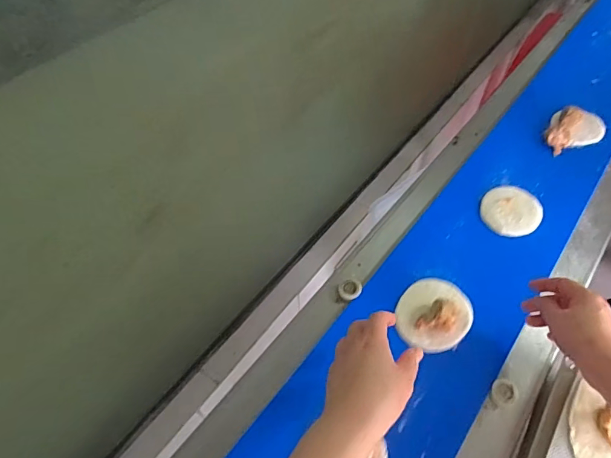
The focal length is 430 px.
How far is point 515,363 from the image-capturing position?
20.17 inches

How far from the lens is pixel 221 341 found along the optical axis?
1.02 m

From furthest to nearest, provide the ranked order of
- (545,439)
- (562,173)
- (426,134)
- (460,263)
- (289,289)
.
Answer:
(426,134) → (289,289) → (562,173) → (460,263) → (545,439)

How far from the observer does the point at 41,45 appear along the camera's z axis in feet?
6.33

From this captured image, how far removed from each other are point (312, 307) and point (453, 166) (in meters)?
0.35

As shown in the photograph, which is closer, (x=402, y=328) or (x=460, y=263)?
(x=402, y=328)

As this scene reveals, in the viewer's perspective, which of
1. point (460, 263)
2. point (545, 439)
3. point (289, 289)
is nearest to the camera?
point (545, 439)

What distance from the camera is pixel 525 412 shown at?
1.581 ft

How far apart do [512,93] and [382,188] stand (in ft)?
1.72

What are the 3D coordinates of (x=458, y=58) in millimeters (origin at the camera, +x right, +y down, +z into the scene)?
(536, -598, 1462)

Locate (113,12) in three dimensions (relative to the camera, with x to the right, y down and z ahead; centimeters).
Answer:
(-90.0, -102.7, 213.2)

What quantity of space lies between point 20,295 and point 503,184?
144.5cm

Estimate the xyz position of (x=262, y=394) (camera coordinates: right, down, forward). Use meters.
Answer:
(-0.051, 0.201, 0.529)

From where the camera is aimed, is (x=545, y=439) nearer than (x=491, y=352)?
Yes

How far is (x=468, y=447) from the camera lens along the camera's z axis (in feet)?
1.53

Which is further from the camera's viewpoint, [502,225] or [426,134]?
[426,134]

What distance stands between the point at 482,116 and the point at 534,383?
0.51 m

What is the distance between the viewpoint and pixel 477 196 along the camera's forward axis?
0.67 m

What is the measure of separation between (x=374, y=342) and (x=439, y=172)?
405 mm

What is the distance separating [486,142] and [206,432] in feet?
2.07

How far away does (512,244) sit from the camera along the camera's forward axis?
2.040 feet

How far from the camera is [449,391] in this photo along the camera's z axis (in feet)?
1.65

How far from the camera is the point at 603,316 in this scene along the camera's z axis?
39.9cm
